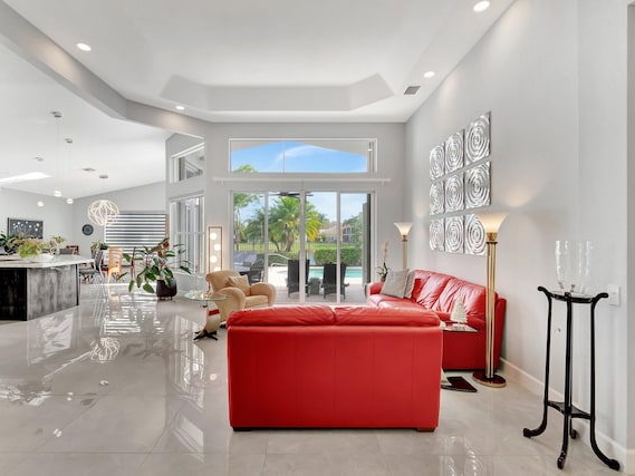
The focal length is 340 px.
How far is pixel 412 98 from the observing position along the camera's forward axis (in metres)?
5.49

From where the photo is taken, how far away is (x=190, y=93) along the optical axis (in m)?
5.48

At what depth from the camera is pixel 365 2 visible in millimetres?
3609

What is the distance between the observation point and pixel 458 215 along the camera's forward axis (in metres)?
4.37

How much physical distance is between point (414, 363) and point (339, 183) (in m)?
4.74

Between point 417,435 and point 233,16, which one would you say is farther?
point 233,16

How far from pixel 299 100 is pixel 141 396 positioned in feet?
16.0

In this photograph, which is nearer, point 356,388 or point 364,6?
point 356,388

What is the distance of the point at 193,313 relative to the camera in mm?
5709

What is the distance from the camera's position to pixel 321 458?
6.65 ft

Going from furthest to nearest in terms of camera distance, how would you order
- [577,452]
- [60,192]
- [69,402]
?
[60,192] > [69,402] > [577,452]

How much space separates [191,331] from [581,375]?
427 cm

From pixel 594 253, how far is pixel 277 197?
16.9 ft

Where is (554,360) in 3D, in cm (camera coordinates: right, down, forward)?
(192, 100, 282)

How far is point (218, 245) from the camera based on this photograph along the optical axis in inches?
254

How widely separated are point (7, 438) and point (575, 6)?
504 centimetres

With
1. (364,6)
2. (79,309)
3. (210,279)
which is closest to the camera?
(364,6)

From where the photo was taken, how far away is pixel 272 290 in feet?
17.0

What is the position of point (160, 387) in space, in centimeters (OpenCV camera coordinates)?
(-140, 133, 293)

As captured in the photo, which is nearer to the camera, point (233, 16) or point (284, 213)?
point (233, 16)

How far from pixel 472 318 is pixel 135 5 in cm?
477

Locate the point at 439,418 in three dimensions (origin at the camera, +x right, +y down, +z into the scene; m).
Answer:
(0.88, 1.31, 2.48)

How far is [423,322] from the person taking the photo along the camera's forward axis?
7.41 feet
